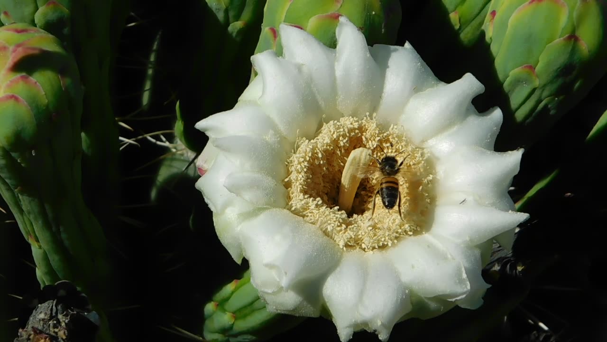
How much is the width of the white flower petal @ (288, 256)? Report lengths in centimetres.
=> About 2.0 cm
The flower center @ (361, 217): how wide? Report lengths in centimetres.
=> About 3.1 cm
How far into the scene is the white flower petal @ (288, 256), counting from the camera? Report lengths in centimetres.
=> About 18.7 cm
